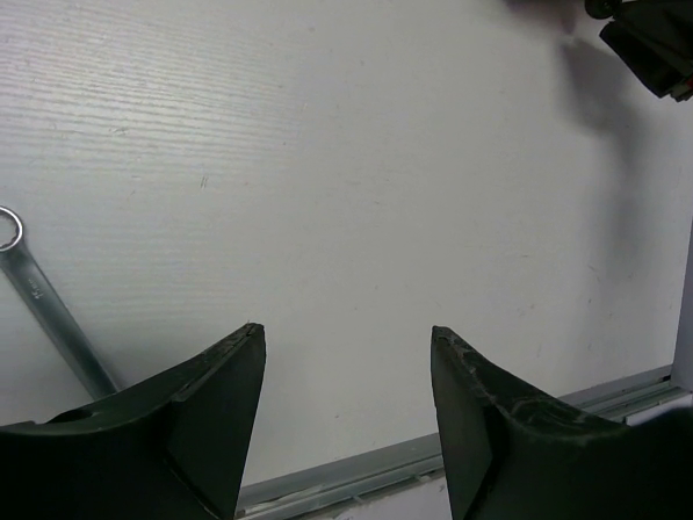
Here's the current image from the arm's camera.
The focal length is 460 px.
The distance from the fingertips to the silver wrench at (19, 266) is 186 millimeters.
